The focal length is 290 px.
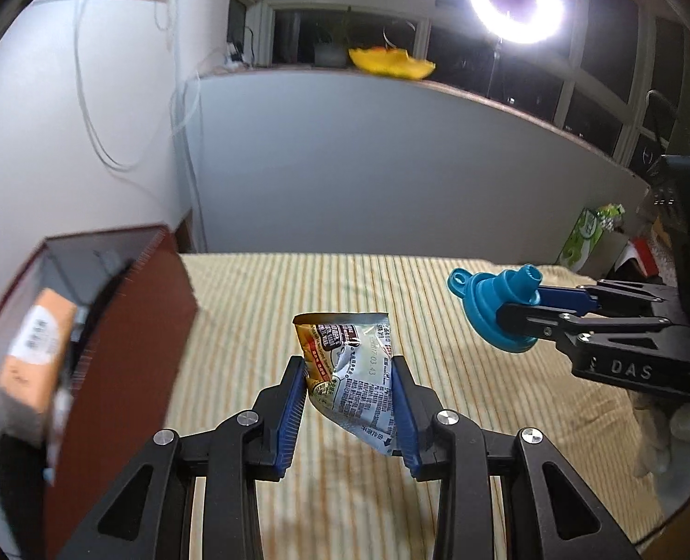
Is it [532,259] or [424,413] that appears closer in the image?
[424,413]

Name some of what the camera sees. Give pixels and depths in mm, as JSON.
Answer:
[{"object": "dark red open box", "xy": [111, 333], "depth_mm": 121}, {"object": "funnel", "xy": [492, 307], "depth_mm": 166}, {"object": "grey partition", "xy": [400, 168], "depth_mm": 608}, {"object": "striped cloth", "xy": [270, 298], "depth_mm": 278}]

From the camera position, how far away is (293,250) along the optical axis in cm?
74.6

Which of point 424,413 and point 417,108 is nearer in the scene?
point 424,413

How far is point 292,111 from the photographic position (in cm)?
51.2

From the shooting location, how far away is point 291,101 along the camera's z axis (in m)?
0.497

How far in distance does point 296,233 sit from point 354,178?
20.2 cm

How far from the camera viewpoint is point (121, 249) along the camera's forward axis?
7.50 inches

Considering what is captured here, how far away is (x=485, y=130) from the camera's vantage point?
0.536 m

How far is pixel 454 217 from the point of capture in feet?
2.276

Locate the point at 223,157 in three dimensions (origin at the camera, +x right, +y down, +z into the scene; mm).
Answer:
(-273, -277, 564)

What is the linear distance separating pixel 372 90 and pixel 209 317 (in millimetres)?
516

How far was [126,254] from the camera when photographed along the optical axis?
6.93 inches

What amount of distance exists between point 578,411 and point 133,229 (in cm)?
44.3

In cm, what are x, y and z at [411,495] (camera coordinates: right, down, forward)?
(4.5, 14.7, 15.2)

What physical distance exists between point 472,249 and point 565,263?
374 mm

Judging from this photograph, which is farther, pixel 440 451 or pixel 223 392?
pixel 223 392

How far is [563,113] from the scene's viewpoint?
1.052 meters
